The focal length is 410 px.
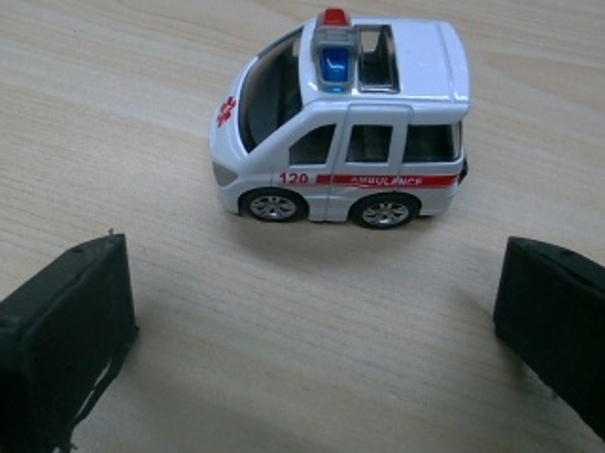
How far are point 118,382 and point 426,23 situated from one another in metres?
0.102

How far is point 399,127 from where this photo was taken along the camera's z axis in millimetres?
86

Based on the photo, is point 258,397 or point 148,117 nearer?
point 258,397

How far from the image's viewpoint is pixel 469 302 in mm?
105

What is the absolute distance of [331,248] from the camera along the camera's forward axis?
0.360 feet

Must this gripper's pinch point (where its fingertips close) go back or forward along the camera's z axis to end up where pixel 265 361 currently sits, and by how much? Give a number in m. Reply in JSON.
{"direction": "back", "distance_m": 0.017}

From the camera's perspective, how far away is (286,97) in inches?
3.19

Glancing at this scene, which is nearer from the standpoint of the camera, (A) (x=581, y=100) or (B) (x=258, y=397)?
(B) (x=258, y=397)

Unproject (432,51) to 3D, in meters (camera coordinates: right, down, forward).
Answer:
(0.025, -0.034, 0.082)

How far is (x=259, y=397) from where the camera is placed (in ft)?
0.300

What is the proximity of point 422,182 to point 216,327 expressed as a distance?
0.060m

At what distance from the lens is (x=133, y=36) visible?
0.475 ft

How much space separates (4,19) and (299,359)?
0.537 feet

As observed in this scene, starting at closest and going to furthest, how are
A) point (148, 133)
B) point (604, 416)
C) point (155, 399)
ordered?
point (604, 416) < point (155, 399) < point (148, 133)

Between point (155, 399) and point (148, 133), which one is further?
point (148, 133)

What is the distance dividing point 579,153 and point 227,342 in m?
0.117

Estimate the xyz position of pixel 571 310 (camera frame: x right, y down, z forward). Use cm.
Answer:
(4.4, 1.4, 7.1)

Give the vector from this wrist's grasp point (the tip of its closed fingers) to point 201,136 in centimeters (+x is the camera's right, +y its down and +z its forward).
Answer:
(-3.3, -3.4, 1.2)

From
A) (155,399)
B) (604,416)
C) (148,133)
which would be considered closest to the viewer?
(604,416)

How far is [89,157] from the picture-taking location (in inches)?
4.69

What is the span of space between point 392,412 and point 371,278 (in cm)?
3.1

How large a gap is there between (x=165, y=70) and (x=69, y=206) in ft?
0.189

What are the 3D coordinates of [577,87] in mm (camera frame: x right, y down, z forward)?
(91, -46, 142)

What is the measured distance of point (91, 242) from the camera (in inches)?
2.95

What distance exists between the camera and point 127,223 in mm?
110

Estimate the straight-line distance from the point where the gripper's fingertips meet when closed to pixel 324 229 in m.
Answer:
0.007

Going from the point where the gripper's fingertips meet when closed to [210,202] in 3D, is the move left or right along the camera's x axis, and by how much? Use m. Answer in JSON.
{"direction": "left", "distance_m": 0.027}
